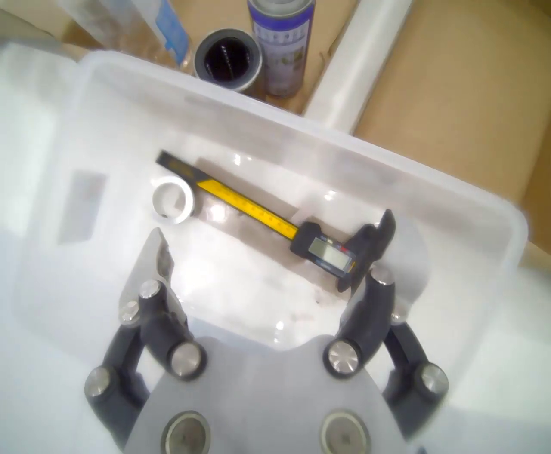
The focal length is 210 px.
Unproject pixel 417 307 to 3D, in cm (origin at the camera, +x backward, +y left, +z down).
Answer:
(-21.3, -15.4, 9.5)

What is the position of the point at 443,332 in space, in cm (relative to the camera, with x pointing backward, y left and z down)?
(-21.2, -18.5, 12.4)

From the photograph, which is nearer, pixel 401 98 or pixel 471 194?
pixel 471 194

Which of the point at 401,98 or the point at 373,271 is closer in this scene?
the point at 373,271

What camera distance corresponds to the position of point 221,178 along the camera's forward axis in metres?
0.216

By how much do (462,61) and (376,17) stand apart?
0.105 meters

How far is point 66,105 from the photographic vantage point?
123 mm

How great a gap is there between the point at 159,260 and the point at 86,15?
165mm

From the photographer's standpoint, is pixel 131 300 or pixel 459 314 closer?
pixel 131 300

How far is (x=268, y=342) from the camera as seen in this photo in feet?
0.718

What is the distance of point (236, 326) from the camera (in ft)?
0.721

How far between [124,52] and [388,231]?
0.224 metres

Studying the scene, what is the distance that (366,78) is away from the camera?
212 mm

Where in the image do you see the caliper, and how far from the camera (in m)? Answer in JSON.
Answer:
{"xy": [323, 249], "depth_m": 0.197}

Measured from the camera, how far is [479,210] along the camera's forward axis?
0.119 m

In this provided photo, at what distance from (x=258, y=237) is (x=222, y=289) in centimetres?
6.7

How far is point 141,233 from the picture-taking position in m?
0.221

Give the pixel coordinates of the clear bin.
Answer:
(387, 160)

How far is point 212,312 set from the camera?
22.1cm
